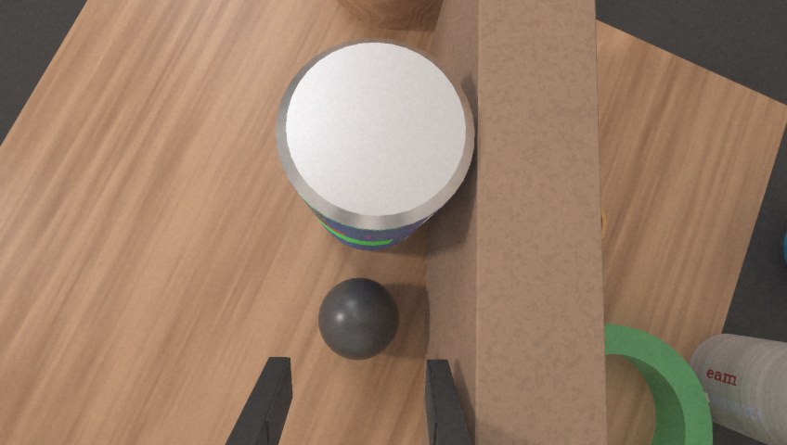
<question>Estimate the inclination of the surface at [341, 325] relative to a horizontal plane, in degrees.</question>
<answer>24</answer>
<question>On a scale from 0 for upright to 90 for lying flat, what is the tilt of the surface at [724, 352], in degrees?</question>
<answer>0</answer>
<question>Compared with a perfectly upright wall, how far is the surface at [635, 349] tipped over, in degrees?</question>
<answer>90</answer>
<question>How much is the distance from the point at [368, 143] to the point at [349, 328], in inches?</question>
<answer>4</answer>
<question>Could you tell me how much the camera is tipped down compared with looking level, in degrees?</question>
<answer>82</answer>
